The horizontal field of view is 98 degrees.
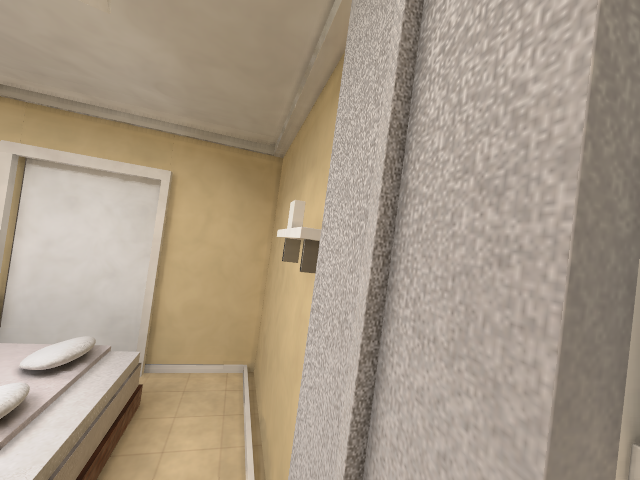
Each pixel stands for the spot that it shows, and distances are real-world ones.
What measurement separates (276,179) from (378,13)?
2.88 meters

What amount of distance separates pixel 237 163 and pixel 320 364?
9.894 feet

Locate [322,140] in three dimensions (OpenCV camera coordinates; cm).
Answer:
(1.5, -57.8, 161.1)

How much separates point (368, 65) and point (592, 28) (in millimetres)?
455

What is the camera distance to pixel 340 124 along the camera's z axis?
710 mm

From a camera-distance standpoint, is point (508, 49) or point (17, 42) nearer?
point (508, 49)

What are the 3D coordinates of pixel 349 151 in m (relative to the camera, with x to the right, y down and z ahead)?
(0.066, -0.197, 0.619)

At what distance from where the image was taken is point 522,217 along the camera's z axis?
218 mm

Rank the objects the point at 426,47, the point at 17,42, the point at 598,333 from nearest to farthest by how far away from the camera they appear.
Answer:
the point at 598,333, the point at 426,47, the point at 17,42

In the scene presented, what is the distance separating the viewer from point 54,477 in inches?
50.50

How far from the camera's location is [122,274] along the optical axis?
2988 millimetres

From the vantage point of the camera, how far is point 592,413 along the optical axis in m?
0.19

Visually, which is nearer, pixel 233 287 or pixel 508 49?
pixel 508 49

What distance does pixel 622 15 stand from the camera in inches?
7.63

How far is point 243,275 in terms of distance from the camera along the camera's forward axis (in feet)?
10.71

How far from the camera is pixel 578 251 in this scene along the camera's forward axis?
18.6 cm

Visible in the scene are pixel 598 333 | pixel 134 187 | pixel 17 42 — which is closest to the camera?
pixel 598 333

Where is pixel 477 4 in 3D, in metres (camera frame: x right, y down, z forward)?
(0.169, -0.252, 0.297)

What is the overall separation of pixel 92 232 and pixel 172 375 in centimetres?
173.7

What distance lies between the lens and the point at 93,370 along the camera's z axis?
79.92 inches

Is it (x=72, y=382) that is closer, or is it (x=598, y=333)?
(x=598, y=333)

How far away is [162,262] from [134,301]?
20.63 inches

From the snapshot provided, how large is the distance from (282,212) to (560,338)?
8.824 feet
